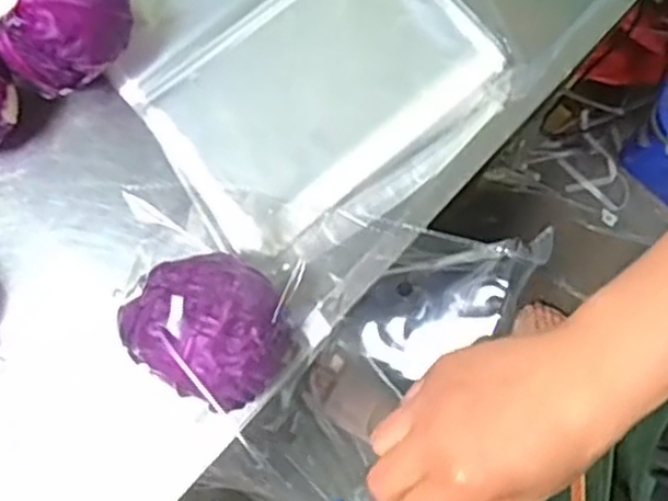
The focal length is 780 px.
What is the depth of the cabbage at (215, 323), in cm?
54.7
